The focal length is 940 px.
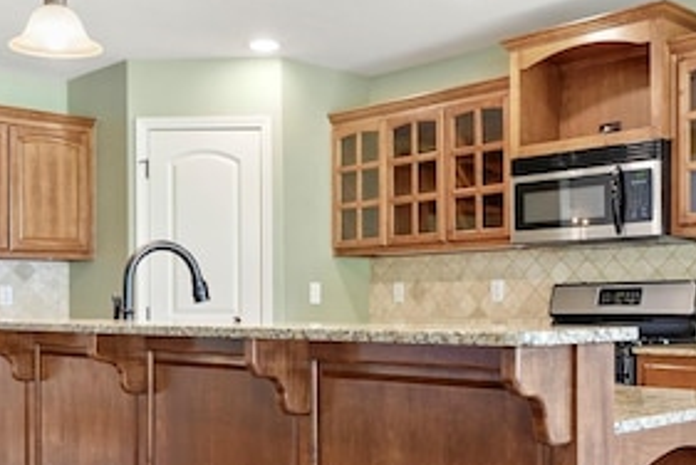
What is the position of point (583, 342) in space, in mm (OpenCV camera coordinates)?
(351, 165, 1387)

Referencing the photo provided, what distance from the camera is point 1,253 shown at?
516cm

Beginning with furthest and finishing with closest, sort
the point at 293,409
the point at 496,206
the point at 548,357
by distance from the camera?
the point at 496,206 > the point at 293,409 > the point at 548,357

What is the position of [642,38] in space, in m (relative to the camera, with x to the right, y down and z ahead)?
(1.24, -0.81, 4.04)

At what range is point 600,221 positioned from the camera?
410 cm

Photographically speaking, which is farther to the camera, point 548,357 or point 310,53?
point 310,53

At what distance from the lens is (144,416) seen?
2.23 m

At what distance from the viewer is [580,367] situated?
1401 millimetres

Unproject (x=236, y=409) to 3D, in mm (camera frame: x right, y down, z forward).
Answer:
(-234, 374, 1962)

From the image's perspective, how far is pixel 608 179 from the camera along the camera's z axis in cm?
408

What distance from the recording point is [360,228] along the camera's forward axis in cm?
536

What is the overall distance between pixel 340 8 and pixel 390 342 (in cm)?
316

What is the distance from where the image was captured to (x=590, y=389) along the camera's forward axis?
1415 millimetres

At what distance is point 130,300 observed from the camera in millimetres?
2492

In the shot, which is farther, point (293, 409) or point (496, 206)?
point (496, 206)

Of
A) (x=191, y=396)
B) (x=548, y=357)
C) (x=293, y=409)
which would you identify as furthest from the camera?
(x=191, y=396)

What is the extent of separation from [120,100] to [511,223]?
235 centimetres

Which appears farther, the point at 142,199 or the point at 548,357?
the point at 142,199

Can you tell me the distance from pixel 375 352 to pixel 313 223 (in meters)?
3.79

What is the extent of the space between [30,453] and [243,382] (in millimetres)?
1055

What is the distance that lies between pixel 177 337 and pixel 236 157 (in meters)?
3.29

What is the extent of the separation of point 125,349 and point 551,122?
2936mm

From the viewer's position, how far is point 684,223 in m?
3.88
